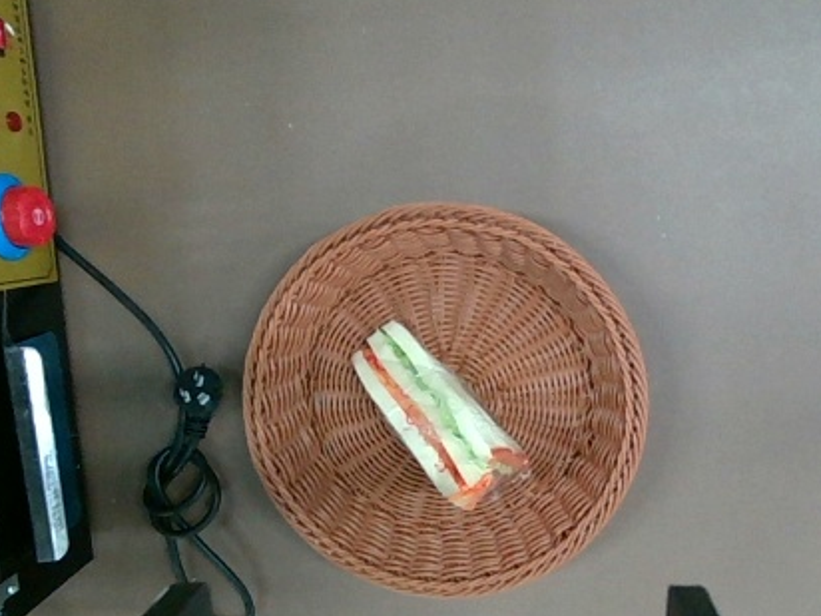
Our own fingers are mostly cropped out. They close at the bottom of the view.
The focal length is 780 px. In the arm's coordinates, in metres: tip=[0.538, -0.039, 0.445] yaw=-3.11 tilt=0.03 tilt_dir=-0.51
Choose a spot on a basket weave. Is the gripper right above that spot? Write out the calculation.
Basket weave: at (495, 296)
Where the gripper would land: (500, 332)
Offset right in the image ≈ -0.003 m
Offset up in the image ≈ 0.028 m
Image right, in the arm's axes = (cos(yaw), sin(yaw)) = (cos(-3.11), sin(-3.11)) = (-1.000, -0.032)
Image up, in the arm's axes = (-sin(yaw), cos(yaw)) = (0.032, -1.000)
Move = offset right × image right + offset up × image up = -0.003 × (-1.000, -0.032) + 0.028 × (0.032, -1.000) = (0.004, -0.028) m
Target = tip + move = (0.538, -0.039) + (0.004, -0.028) = (0.542, -0.067) m
Distance to move = √(0.004² + (-0.028)²) = 0.028 m
Lined up (within 0.02 m)? 0.028 ≥ 0.02, so no
